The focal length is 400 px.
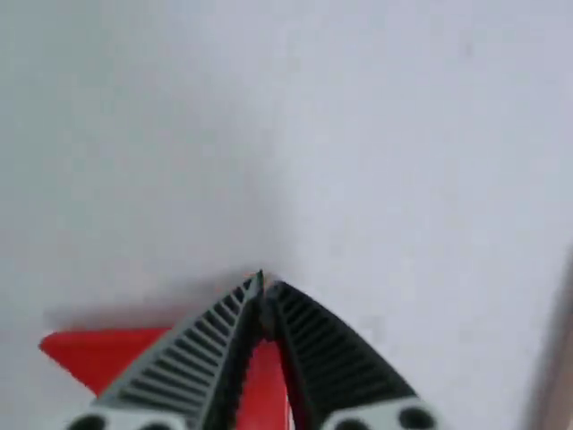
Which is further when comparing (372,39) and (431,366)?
(431,366)

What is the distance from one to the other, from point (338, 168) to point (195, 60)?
47 millimetres

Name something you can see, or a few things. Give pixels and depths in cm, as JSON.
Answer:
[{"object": "red triangle", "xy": [89, 354], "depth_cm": 11.3}]

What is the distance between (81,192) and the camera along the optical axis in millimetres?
111

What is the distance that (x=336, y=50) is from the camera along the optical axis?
10.5 centimetres

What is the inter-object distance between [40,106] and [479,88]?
11.5 centimetres

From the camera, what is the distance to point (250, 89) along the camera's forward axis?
0.348 ft

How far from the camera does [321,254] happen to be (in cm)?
11.7

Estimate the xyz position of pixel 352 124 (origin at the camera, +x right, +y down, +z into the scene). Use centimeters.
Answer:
(1.8, -2.4, 10.9)

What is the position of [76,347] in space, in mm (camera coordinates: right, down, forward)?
(-58, 37, 113)

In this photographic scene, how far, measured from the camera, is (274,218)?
0.374ft

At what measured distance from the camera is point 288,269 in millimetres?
117

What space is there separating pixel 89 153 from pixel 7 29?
0.114 ft

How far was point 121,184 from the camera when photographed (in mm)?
110

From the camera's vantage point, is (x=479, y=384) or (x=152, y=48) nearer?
(x=152, y=48)

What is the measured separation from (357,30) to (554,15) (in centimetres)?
5.0

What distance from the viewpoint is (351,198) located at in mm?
114
